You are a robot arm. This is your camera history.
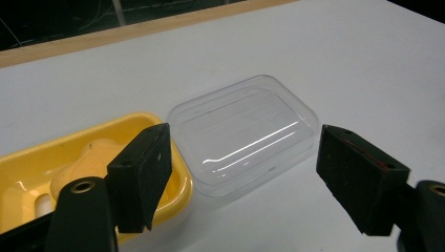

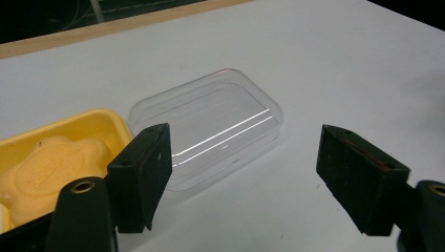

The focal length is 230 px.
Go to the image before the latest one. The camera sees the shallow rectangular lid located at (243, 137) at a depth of 8.7 inches.
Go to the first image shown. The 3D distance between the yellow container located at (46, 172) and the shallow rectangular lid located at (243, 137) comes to 6.5 inches.
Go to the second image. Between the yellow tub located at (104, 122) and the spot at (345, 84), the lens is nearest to the yellow tub located at (104, 122).
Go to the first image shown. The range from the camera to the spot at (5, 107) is 9.2 inches.
